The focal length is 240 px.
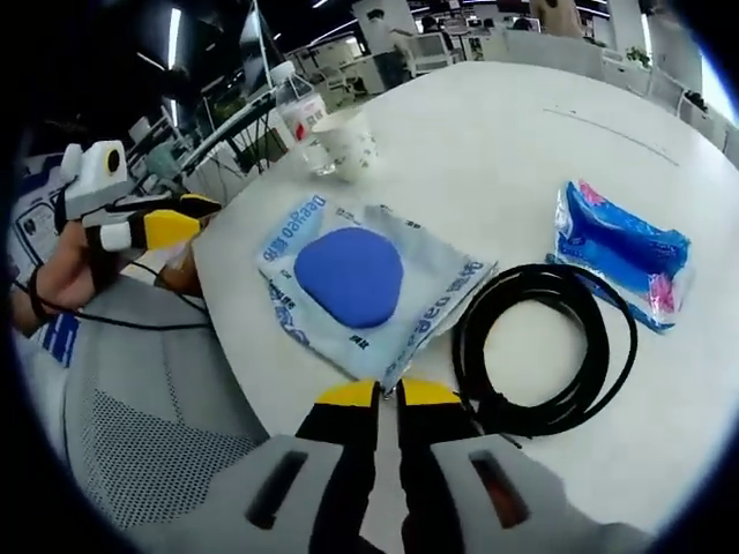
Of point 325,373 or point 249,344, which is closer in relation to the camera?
point 325,373

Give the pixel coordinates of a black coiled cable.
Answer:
(544, 346)

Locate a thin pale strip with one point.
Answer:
(607, 129)

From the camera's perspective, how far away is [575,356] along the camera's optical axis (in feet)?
0.35

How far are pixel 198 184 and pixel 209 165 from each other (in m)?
0.15

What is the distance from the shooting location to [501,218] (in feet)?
0.61

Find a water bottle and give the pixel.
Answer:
(299,106)

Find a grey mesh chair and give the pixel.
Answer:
(150, 462)

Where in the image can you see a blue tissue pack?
(624, 249)

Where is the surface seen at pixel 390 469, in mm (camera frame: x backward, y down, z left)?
(-106, 114, -5)

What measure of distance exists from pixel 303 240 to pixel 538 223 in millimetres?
218

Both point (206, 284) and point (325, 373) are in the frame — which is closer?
point (325, 373)

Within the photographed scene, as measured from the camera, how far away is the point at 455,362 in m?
0.13

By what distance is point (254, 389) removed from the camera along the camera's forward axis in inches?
6.44

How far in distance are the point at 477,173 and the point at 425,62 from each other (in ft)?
9.68

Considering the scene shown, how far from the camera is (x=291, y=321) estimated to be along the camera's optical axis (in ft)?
0.62

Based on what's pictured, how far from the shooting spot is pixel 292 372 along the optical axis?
0.16 metres

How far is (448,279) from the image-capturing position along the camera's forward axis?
0.547 ft

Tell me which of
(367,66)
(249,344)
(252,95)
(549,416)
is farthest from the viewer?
(367,66)

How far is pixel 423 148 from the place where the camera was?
294 mm

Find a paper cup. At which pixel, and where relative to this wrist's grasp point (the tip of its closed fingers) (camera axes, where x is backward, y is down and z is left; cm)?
[350, 144], offset (-11.2, -19.1, 4.5)

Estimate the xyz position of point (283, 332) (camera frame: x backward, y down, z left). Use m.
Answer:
(-0.188, 0.052, 0.082)

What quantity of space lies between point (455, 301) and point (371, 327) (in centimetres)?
5.9
